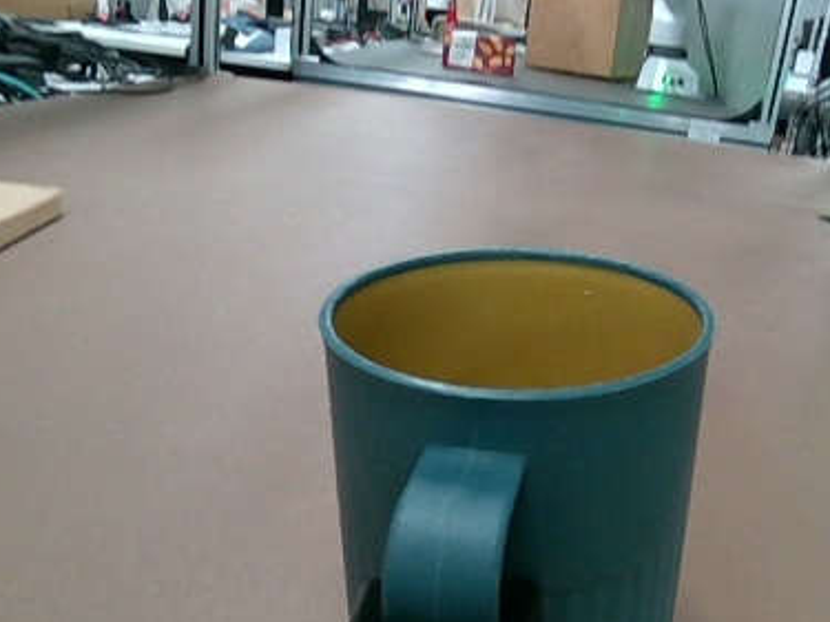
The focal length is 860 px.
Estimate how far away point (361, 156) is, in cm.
95.9
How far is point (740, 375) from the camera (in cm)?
46.6
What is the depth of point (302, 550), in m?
0.269
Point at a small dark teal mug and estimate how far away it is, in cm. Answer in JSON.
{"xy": [547, 353], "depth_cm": 19.8}
